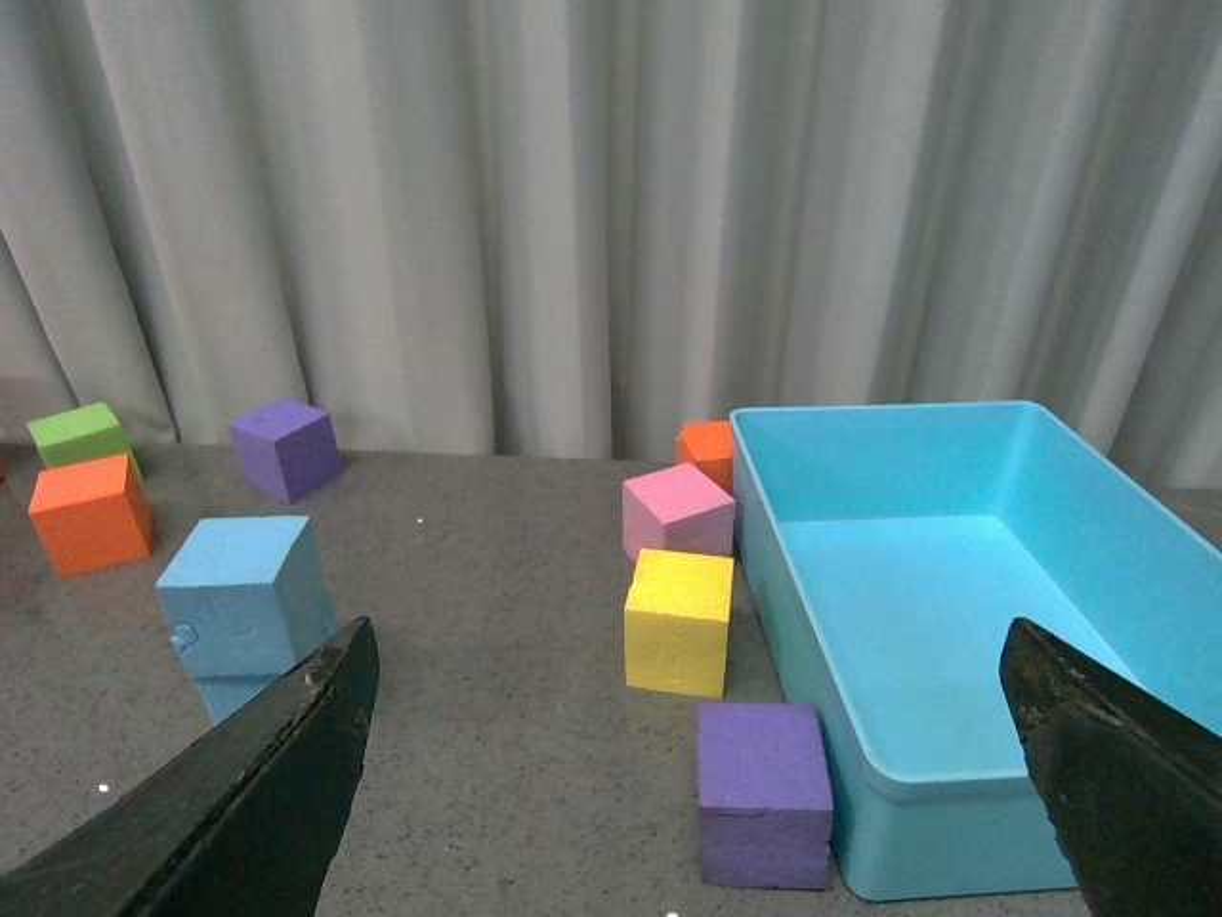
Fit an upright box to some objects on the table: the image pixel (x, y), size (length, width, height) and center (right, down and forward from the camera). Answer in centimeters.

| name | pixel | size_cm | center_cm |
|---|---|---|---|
| purple cube | [766, 799] | [6.0, 5.9, 6.1] | [7.1, 16.4, 36.1] |

